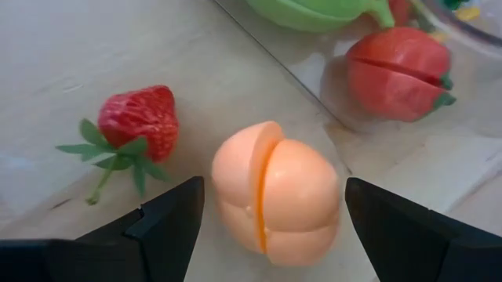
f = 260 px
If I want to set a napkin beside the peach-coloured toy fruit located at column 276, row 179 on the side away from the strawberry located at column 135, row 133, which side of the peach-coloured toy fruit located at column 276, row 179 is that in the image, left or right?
right

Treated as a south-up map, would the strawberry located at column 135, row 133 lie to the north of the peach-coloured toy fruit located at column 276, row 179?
no

